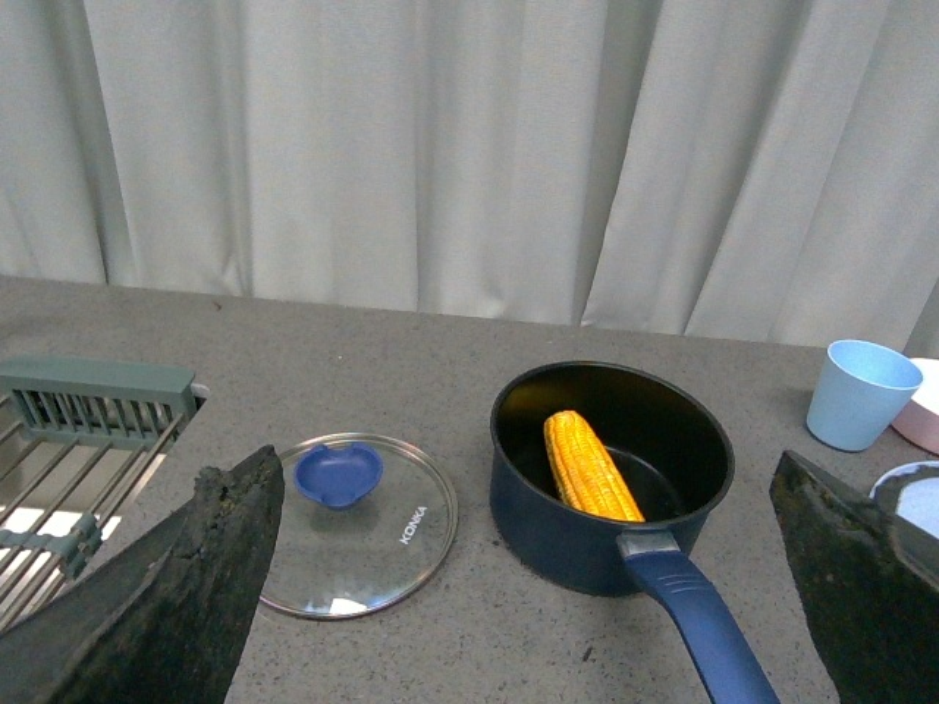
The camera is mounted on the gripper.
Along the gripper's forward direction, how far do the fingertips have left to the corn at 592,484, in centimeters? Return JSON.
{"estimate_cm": 22}
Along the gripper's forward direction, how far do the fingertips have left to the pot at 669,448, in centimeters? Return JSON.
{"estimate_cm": 30}
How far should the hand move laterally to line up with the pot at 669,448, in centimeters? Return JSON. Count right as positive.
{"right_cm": 16}
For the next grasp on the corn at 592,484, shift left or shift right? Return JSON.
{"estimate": "right"}
